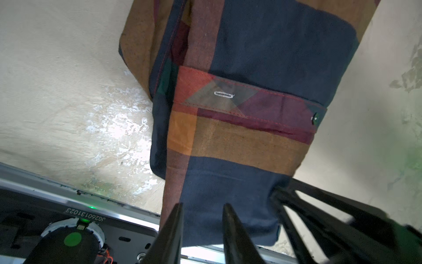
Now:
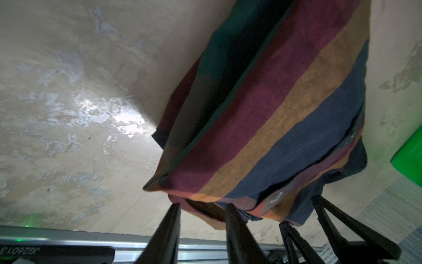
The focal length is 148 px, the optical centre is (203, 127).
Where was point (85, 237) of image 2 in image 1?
[137, 214]
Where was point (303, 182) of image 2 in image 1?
moved
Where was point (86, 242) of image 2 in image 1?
[137, 220]
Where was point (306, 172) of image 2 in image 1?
moved
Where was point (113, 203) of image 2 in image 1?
[162, 182]
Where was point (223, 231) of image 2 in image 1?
hidden
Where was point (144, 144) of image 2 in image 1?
hidden
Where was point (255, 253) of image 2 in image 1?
on the gripper
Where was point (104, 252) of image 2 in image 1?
[150, 233]
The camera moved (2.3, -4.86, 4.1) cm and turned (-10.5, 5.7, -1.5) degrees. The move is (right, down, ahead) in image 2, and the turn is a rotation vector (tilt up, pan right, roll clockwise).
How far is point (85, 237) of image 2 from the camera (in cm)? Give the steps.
Match in image 1: (137, 214)
Lens distortion: small, but non-square pixels can throw off triangulation
Depth by eye ≈ 17.4 cm
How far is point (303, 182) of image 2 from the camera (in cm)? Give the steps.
Match in image 1: it moved, so can't triangulate
Depth by eye ≈ 18.4 cm
